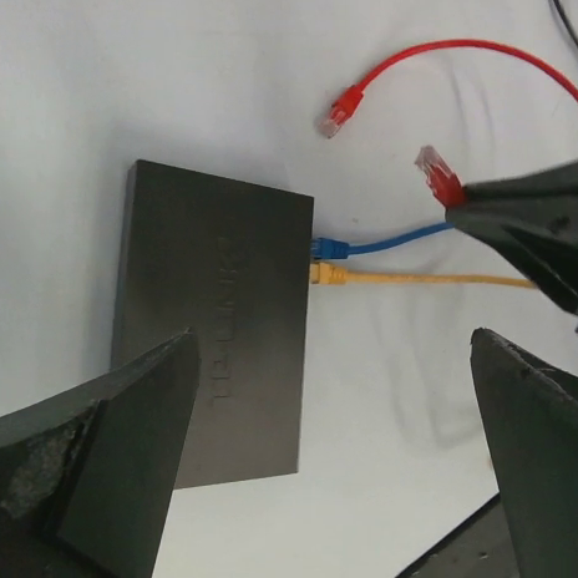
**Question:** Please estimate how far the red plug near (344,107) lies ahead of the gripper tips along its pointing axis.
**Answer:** 8.4 in.

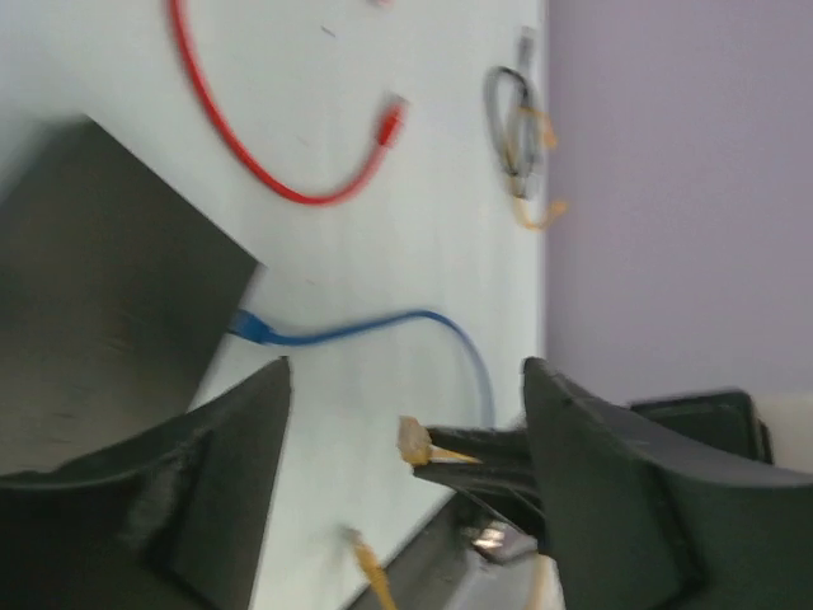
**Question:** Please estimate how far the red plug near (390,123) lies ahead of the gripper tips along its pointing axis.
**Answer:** 10.3 in.

